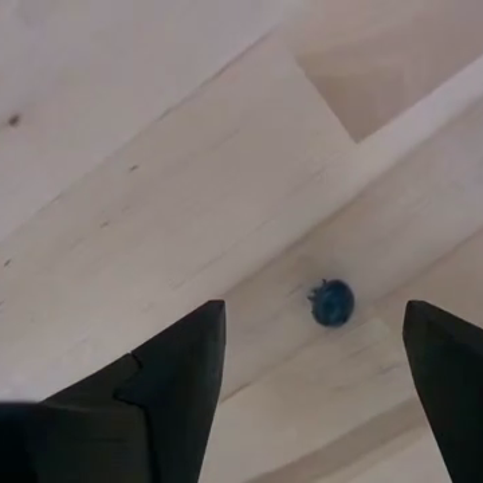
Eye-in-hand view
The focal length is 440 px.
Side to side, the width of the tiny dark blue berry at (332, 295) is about 0.013 m.
